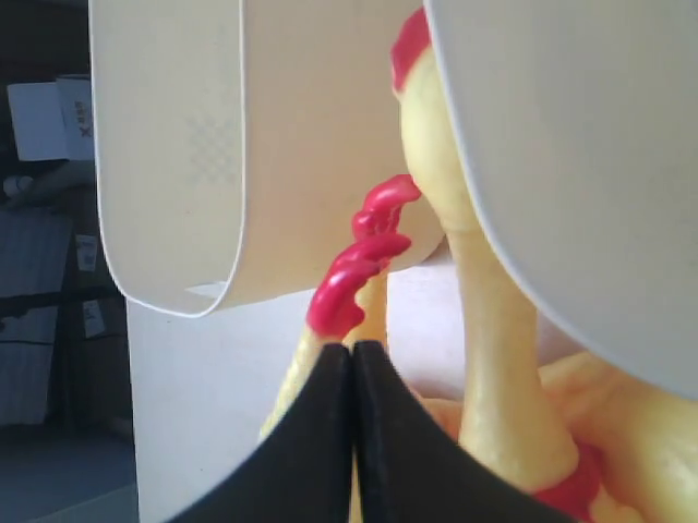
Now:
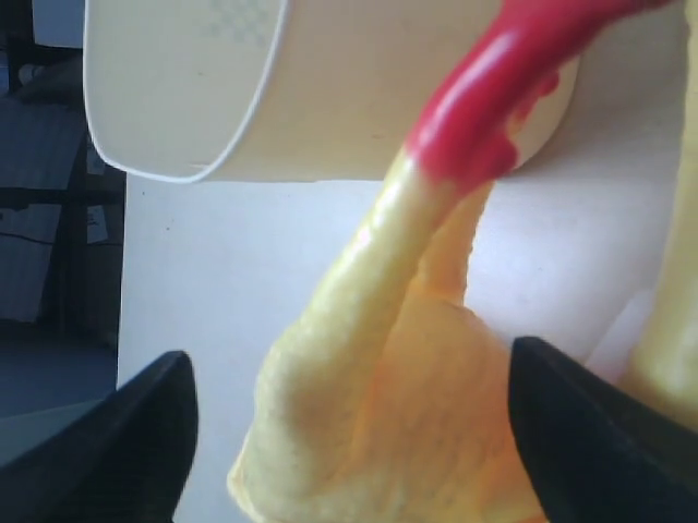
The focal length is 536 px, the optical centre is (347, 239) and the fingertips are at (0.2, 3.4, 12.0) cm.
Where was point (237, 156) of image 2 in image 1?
[227, 298]
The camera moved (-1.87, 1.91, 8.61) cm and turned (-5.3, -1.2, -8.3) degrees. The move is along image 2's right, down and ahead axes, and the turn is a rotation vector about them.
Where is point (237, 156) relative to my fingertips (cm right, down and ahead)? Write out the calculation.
Same point in image 1: (227, 298)
Lens distortion: small
Without the rotation = (227, 298) rotated by (5.3, 1.2, 8.3) degrees = (236, 231)
Disparity in y = 231 − 156 = 75 px
Pixels from centre = 231 − 239 = -8 px
Depth = (focal length × move down − pixels from centre × move ahead) / disparity = (536 × 1.91 − (-8) × 8.61) / 75 = (1023.76 − (-68.88)) / 75 = 1092.64 / 75 = 14.6 cm
Right of the camera = (x − centre x) × depth / focal length = (237 − 347) × 14.6 / 536 = -3.0 cm
Down from the camera = (y − centre y) × depth / focal length = (156 − 239) × 14.6 / 536 = -2.3 cm
From the fingertips = (right, down, depth) − fingertips = (-3.0, -2.3, 14.6) − (0.2, 3.4, 12.0) = (-3.2, -5.7, 2.6) cm
Between the fingers? no
